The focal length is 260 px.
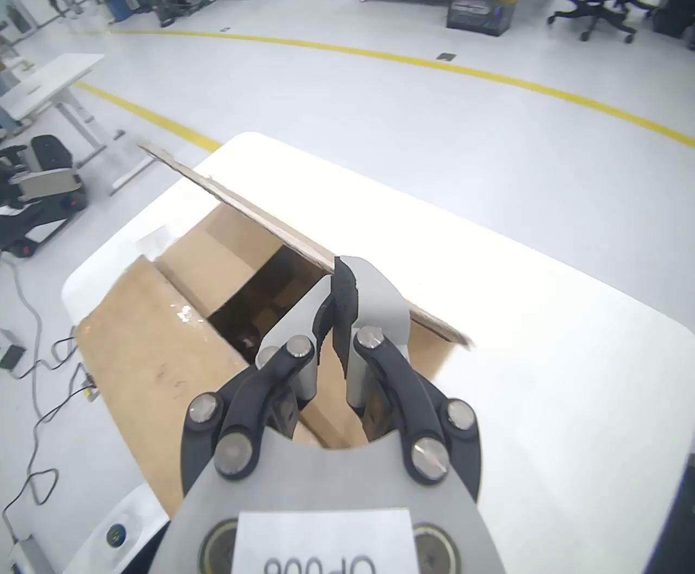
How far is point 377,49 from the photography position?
79.19 inches

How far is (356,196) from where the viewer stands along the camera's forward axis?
502 millimetres

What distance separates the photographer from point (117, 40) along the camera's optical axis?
3395 millimetres

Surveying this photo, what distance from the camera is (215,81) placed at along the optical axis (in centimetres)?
211.0

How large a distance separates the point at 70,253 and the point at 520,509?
209.4 cm

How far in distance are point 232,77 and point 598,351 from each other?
280.3 cm

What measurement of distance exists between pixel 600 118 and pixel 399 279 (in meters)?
1.971

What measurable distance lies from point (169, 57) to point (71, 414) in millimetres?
3371

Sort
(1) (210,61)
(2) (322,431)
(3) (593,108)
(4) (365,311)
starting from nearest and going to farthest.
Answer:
1. (4) (365,311)
2. (2) (322,431)
3. (3) (593,108)
4. (1) (210,61)

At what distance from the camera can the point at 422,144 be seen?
142.1 cm

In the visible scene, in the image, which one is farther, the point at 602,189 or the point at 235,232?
the point at 602,189

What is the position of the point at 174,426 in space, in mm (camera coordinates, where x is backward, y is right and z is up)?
(-202, -130, -120)

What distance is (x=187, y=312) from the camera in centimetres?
24.8

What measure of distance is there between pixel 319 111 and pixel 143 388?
1.896m

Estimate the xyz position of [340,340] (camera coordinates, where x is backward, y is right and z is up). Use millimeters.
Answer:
(-112, 1, -28)

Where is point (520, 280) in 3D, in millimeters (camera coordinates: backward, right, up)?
(-369, 271, -5)

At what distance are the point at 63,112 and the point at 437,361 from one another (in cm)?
258.8

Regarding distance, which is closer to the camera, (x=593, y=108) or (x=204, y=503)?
(x=204, y=503)

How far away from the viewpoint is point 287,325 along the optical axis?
97 mm

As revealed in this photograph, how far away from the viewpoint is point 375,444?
6.0 cm

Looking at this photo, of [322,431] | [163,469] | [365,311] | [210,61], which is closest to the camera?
[365,311]

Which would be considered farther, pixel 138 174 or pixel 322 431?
pixel 138 174

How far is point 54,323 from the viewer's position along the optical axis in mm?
1209
